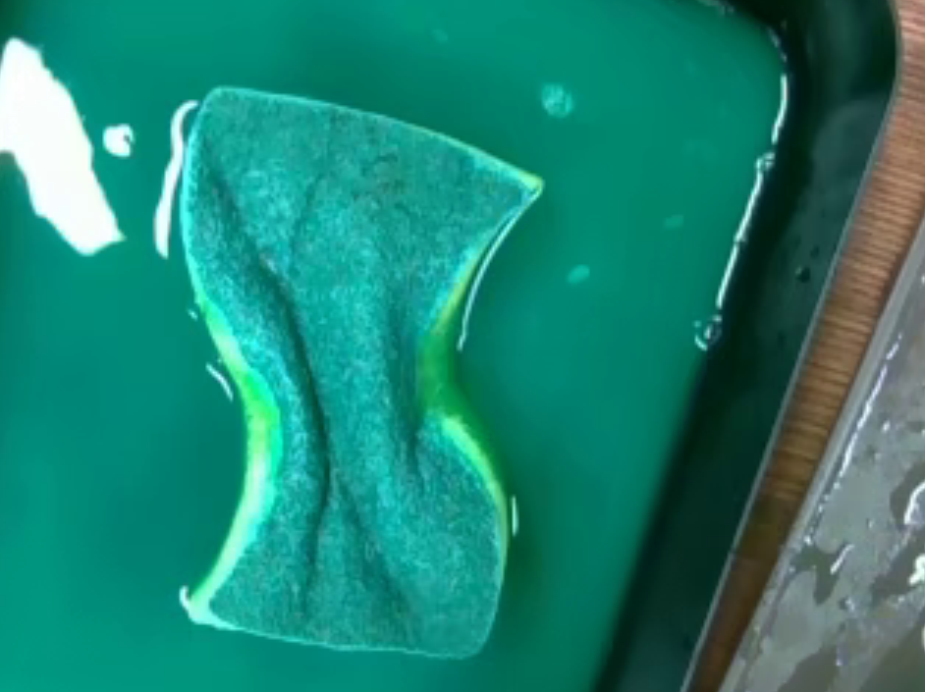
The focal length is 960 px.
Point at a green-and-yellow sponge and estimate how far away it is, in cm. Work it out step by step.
Location: (349, 213)
Endpoints: (318, 642), (367, 117)
Span in pixels = √((367 − 318)² + (642 − 117)²) = 527 px
Physical span ≈ 10.7 cm
Distance = focal length × physical span ÷ span in pixels = 960 × 10.7 ÷ 527 = 19.5 cm
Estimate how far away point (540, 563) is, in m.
0.240
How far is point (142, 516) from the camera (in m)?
0.226
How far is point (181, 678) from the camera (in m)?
0.237
